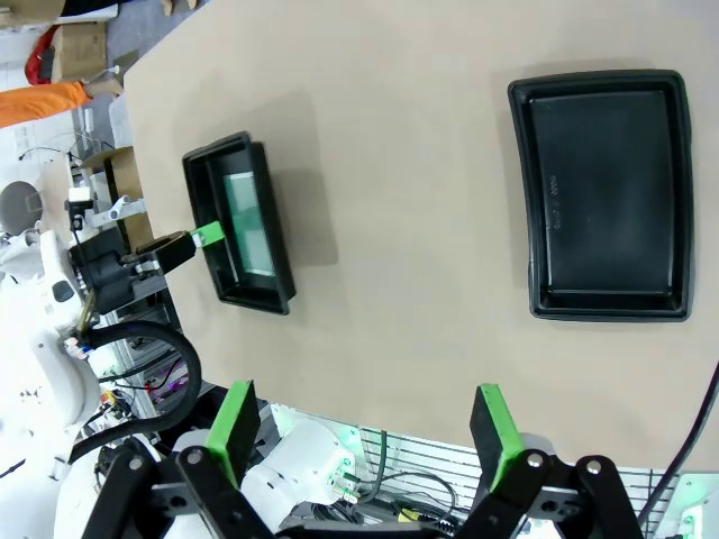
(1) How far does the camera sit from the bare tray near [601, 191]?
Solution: Approx. 27.5 centimetres
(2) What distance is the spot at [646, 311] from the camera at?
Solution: Approx. 25.9 centimetres
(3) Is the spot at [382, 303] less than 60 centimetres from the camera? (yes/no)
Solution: Yes
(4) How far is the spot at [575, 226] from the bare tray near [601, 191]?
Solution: Approx. 3.7 centimetres
